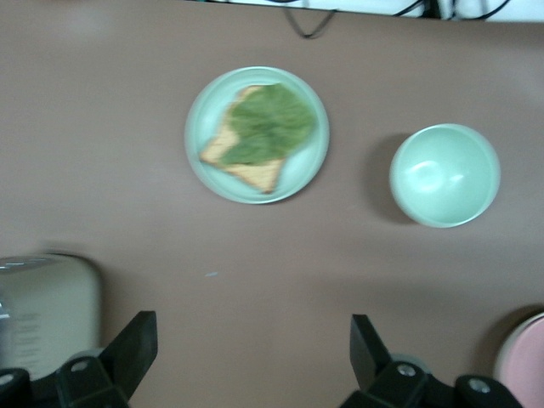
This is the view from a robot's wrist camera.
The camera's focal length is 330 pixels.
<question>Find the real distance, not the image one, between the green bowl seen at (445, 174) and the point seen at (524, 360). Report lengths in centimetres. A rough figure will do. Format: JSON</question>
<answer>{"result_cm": 28}</answer>
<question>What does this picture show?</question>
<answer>It shows a tabletop seen from above, with a slice of bread and a green leaf on a plate, an empty bowl, and black gripper parts at the bottom edge.</answer>
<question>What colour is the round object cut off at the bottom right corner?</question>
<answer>It is pink with a pale rim.</answer>
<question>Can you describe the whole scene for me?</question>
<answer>A brownish-grey table holds a pale mint plate with bread topped by a leafy green, and an empty mint bowl sits to its right. A pale rounded object is partly visible at the lower left, and a pink round item is cut off at the lower right. Two black gripper parts reach in from the bottom, and dark cables can be seen along the top edge.</answer>
